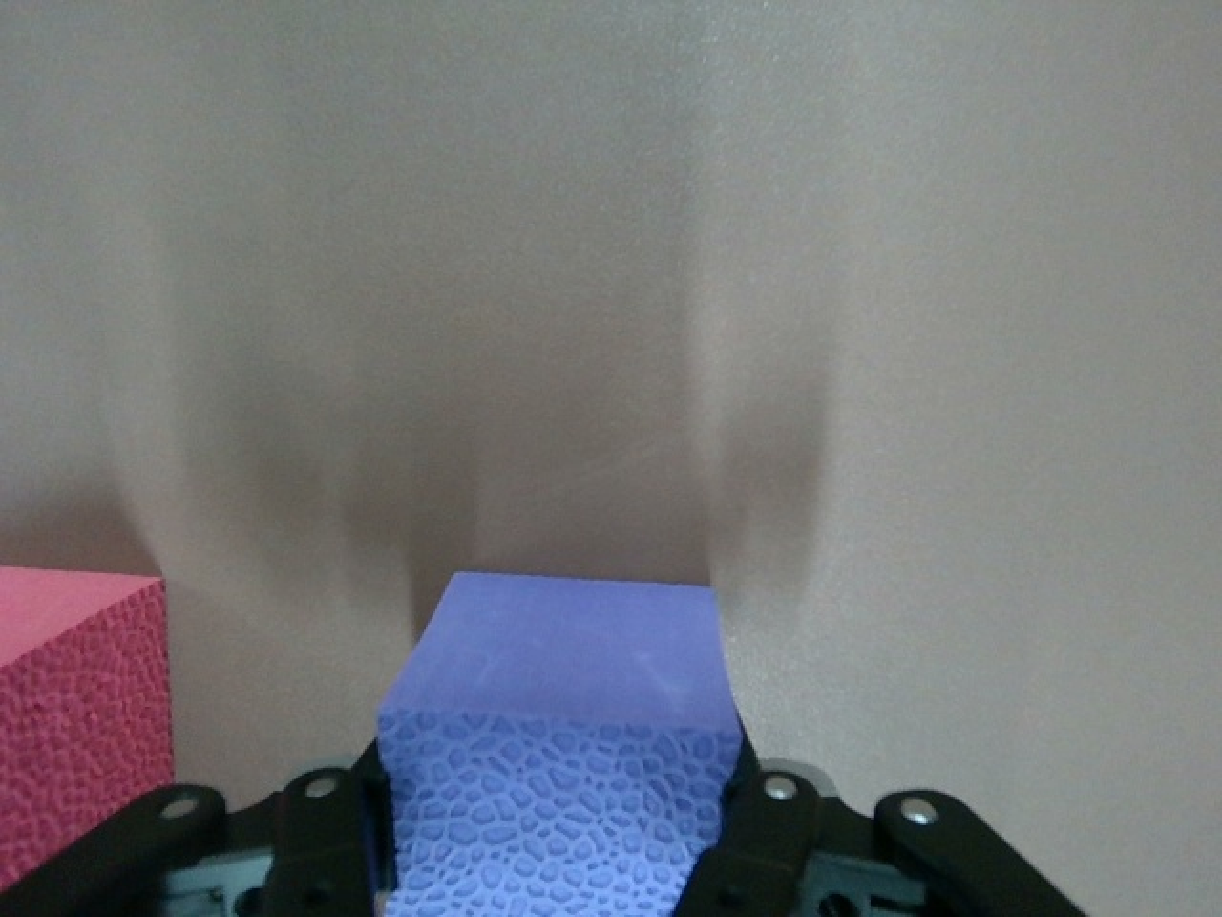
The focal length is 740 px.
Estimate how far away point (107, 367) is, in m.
0.163
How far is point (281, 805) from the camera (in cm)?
11.1
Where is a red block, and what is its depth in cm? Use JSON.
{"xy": [83, 635], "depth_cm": 14.8}
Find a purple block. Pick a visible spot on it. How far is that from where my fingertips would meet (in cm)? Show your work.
Where the fingertips would meet: at (570, 746), depth ≈ 16.4 cm
Purple block: at (558, 721), depth ≈ 11.0 cm
Forward = object depth - fingertip depth = 11.0 - 16.4 = -5.4 cm
Right of the fingertips ≈ 0.2 cm
Down from the fingertips ≈ -2.4 cm
Total distance = √(forward² + right² + down²) = √((-5.4)² + 0.2² + (-2.4)²) = 5.9 cm
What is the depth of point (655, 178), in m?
0.155
